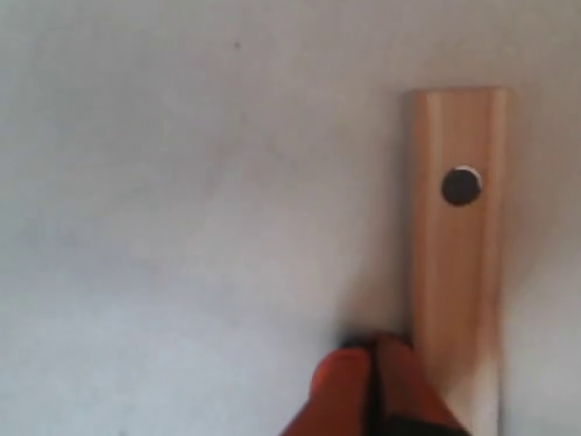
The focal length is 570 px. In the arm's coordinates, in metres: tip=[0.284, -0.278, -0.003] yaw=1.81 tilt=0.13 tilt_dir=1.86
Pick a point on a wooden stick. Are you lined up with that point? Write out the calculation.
Wooden stick: at (459, 124)
Going straight down, the gripper lands at: (379, 382)
Offset right in the picture ≈ 0.012 m
Offset up in the picture ≈ 0.055 m
Picture right, in the arm's axes = (cos(yaw), sin(yaw)) = (cos(1.81), sin(1.81)) = (-0.237, 0.972)
Picture up, in the arm's axes = (-sin(yaw), cos(yaw)) = (-0.972, -0.237)
Move = offset right × picture right + offset up × picture up = 0.012 × (-0.237, 0.972) + 0.055 × (-0.972, -0.237) = (-0.056, -0.001) m
New position = tip + move = (0.284, -0.278) + (-0.056, -0.001) = (0.228, -0.279) m
Length of the move = √((-0.056)² + (-0.001)²) = 0.056 m
Lined up (within 0.02 m)? 0.056 ≥ 0.02, so no
